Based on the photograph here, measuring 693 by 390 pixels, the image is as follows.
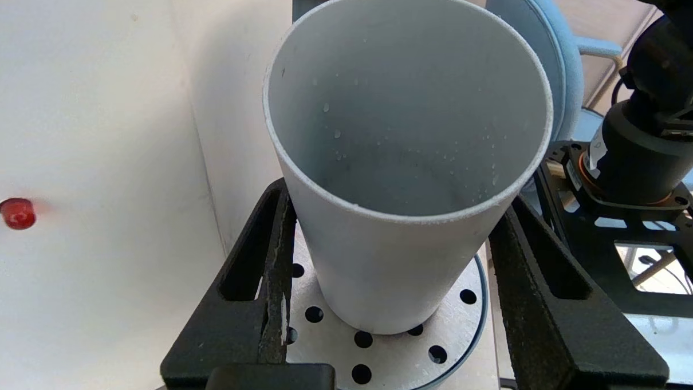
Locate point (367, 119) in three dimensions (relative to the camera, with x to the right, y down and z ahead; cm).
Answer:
(0.9, -3.2, 15.8)

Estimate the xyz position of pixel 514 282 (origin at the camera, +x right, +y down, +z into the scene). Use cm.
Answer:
(4.4, 2.3, 9.7)

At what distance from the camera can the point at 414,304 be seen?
0.432ft

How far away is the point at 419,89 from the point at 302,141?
0.161ft

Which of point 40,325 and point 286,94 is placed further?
point 40,325

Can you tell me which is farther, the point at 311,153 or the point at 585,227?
the point at 585,227

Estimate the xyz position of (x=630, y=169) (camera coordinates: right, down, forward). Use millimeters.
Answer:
(265, -24, 339)

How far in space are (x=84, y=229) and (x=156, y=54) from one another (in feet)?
0.200

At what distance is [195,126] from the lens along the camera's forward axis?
0.406ft

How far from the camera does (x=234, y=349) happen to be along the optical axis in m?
0.073

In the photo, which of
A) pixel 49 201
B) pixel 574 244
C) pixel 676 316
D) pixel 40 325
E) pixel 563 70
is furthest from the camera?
pixel 563 70

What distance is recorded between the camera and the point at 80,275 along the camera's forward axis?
133mm

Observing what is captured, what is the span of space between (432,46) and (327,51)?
0.036m

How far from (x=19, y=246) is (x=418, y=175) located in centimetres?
14.5

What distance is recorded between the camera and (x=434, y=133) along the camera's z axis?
0.150 meters

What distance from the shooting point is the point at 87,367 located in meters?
0.177

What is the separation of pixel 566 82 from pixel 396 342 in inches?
22.31

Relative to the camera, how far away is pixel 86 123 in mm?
100

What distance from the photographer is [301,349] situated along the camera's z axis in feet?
0.518

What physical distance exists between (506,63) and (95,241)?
0.143 m

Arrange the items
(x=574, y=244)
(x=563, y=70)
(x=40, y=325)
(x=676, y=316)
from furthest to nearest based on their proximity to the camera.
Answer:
(x=563, y=70) > (x=574, y=244) > (x=676, y=316) > (x=40, y=325)

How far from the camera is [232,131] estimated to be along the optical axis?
146 mm

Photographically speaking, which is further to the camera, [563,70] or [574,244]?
[563,70]
